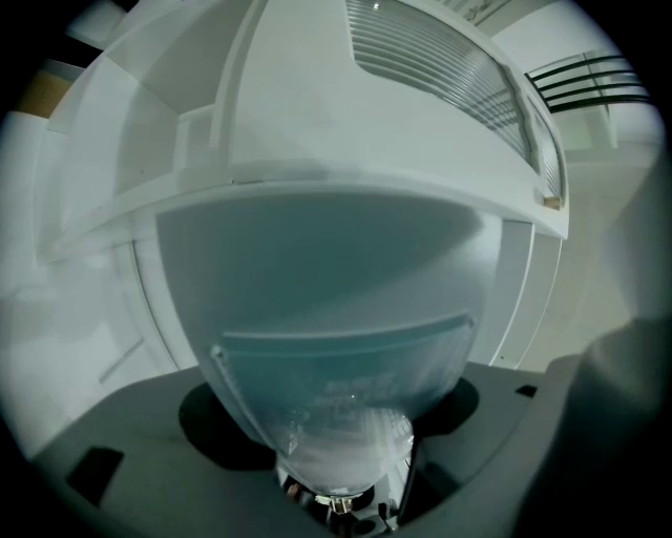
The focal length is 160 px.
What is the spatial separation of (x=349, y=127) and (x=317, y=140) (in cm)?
1.6

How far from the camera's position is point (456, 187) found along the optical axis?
0.245ft

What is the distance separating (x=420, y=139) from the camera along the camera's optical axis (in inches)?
2.49

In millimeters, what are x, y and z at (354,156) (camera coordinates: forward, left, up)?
(62, -9, 52)

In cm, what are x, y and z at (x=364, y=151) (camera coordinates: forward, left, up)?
(6.2, -1.4, 5.4)

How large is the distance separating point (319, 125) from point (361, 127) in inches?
0.76

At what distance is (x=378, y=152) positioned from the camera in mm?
63

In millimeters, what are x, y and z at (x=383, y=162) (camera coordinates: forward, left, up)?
(64, -23, 51)

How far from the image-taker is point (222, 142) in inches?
2.28

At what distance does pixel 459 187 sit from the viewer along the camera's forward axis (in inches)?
2.95

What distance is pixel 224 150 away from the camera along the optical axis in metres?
0.06

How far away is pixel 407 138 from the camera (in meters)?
0.06

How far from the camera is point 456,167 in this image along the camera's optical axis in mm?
71

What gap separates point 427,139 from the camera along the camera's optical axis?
0.209 ft
